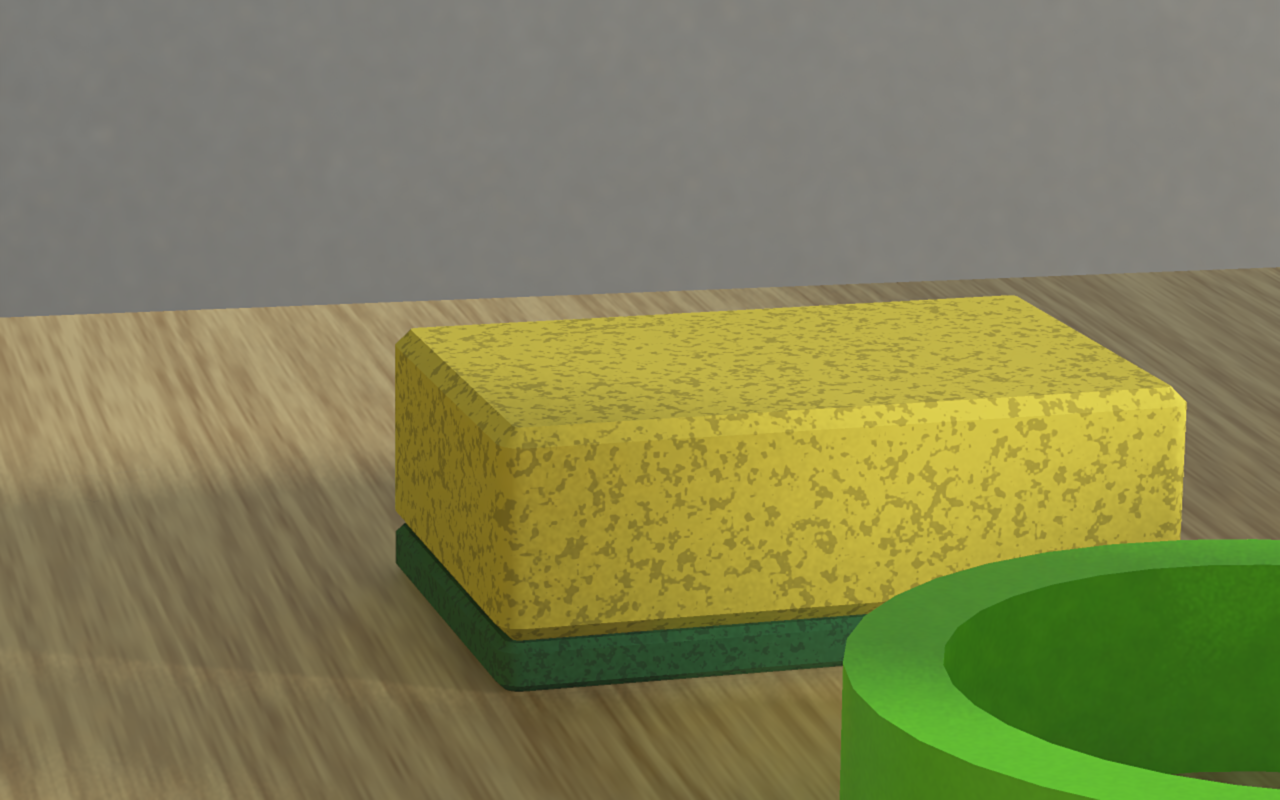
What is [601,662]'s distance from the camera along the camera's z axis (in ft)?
1.63

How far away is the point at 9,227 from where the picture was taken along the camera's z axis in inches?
141.33

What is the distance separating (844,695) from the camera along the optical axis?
16.84 inches

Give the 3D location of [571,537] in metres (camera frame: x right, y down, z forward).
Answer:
(-0.008, 0.016, 0.492)

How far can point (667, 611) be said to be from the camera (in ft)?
1.63

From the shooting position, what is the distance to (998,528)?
50.7cm

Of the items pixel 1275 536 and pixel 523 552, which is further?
pixel 1275 536

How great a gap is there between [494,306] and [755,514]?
0.20 metres

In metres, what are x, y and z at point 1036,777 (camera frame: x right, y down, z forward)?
(0.037, 0.035, 0.395)

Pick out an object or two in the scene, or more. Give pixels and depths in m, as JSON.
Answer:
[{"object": "sponge", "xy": [754, 475], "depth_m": 0.497}]

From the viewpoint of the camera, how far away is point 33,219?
3.58 meters

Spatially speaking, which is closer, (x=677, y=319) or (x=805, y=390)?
(x=805, y=390)

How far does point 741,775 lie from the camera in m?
0.47

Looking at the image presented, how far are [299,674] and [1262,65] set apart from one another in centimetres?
279.4

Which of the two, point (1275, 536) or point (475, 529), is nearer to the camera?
point (475, 529)

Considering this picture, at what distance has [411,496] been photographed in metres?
0.53

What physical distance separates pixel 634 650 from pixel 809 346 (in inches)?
2.10
